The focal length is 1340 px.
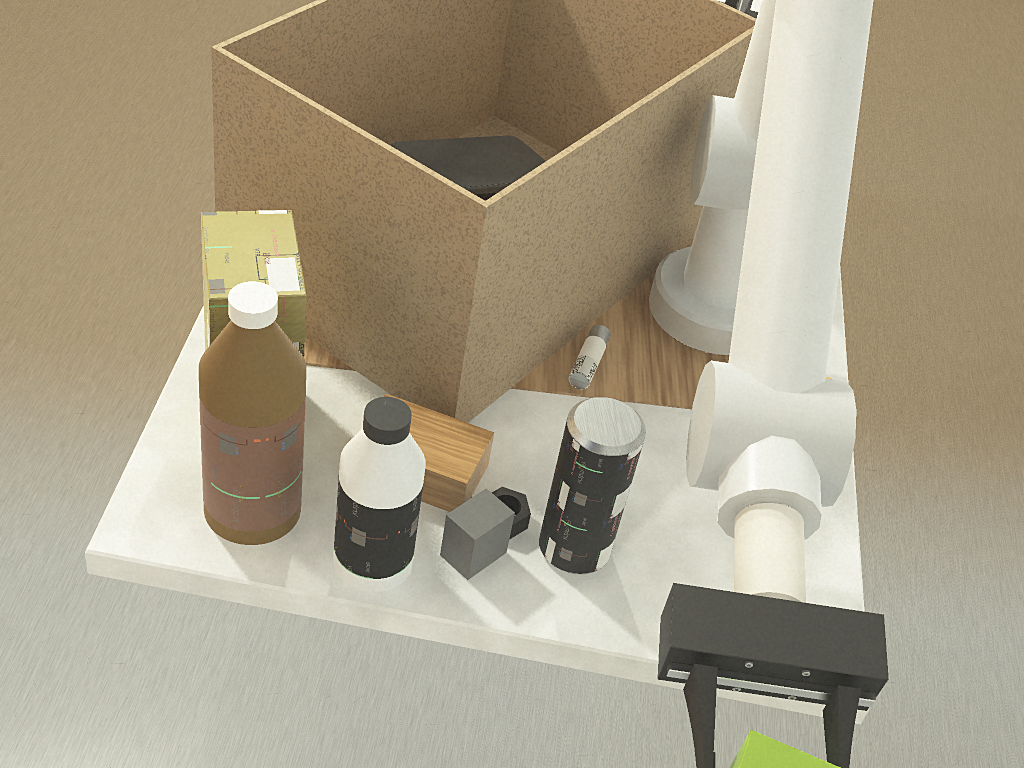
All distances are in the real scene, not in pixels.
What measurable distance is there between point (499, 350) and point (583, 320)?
0.135 m

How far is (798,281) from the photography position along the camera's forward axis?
890 mm

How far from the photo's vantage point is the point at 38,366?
2.306 metres

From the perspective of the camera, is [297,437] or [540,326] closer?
[297,437]

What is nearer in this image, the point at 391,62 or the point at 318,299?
the point at 318,299

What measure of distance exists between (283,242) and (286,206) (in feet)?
0.364

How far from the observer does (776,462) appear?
0.859m

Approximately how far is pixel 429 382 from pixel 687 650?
13.00 inches

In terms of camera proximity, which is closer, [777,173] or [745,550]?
[745,550]

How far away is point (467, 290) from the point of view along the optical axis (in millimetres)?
939

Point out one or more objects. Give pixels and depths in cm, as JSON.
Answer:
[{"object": "battery", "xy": [589, 357], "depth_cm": 109.6}]

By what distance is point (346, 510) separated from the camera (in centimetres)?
87.7

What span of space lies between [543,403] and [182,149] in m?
1.942

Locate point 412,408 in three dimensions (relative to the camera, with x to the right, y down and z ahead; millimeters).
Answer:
(-75, 18, 1005)

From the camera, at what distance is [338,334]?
106.3cm

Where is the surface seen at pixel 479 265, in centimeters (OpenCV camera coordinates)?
(-2.2, -8.2, 92.1)

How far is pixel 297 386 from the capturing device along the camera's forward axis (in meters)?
0.858

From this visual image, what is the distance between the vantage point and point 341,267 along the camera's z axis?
1017 mm
